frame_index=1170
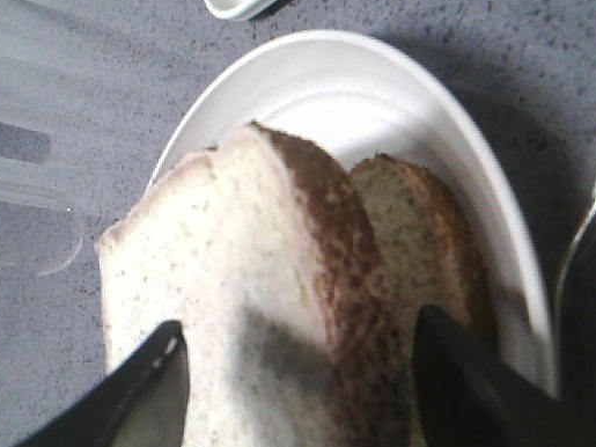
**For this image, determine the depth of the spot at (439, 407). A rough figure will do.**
10cm

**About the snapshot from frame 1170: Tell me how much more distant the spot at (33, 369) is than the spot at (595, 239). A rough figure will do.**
26cm

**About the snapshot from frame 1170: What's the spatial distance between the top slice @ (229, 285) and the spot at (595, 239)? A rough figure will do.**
8cm

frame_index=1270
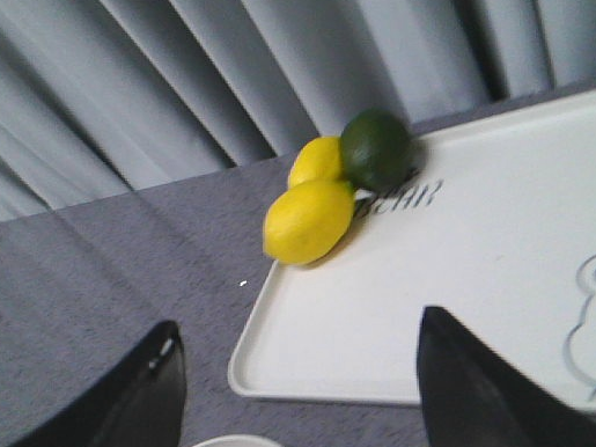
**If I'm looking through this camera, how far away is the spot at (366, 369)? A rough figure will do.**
39cm

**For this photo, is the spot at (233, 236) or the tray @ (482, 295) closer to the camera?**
The tray @ (482, 295)

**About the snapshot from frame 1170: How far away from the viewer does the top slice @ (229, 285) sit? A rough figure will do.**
13cm

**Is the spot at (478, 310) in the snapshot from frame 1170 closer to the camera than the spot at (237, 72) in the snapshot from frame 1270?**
Yes

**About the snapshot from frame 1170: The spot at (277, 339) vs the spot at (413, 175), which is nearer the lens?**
The spot at (277, 339)

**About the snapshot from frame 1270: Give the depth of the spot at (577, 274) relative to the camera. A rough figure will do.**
36cm

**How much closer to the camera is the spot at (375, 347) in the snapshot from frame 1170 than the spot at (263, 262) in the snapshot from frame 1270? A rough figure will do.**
44cm

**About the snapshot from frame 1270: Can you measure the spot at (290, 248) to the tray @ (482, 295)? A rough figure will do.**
16cm

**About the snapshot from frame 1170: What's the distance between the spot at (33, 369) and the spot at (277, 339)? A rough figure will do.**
33cm

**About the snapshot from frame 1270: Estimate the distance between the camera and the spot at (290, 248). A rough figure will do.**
48cm

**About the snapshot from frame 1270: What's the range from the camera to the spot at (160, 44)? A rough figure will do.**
63cm

